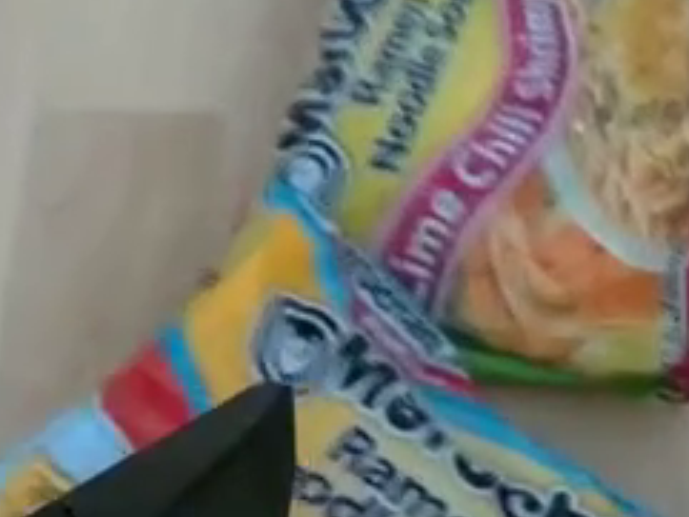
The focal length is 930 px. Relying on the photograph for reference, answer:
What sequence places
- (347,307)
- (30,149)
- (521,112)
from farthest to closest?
(30,149)
(521,112)
(347,307)

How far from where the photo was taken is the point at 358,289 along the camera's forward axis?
0.634 feet

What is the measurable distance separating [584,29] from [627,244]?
0.06 m

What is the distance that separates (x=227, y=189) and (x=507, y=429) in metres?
0.10

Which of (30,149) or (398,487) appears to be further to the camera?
(30,149)

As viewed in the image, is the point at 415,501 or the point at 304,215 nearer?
the point at 415,501

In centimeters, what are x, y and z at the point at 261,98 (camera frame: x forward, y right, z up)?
(25.4, -2.1, 4.3)

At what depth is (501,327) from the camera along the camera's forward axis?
200 mm

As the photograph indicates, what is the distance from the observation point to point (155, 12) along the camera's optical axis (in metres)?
0.26

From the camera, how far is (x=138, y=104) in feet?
0.83

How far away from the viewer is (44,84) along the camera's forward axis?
25.4 cm

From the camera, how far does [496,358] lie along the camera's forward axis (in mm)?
206

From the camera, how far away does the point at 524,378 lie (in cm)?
20.7

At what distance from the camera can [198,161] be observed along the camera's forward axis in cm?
24.6

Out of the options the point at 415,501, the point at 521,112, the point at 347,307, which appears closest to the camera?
the point at 415,501

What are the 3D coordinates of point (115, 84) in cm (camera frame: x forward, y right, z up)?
(25.5, -6.0, 4.7)

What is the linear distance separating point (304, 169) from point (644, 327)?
0.08 m

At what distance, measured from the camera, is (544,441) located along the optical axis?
216 millimetres

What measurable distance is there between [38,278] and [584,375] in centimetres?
13.1

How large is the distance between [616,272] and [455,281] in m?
0.04

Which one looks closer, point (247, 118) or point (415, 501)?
point (415, 501)

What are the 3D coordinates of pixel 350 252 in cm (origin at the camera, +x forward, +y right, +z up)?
(20.1, 0.2, 0.1)

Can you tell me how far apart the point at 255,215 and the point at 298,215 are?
0.046ft
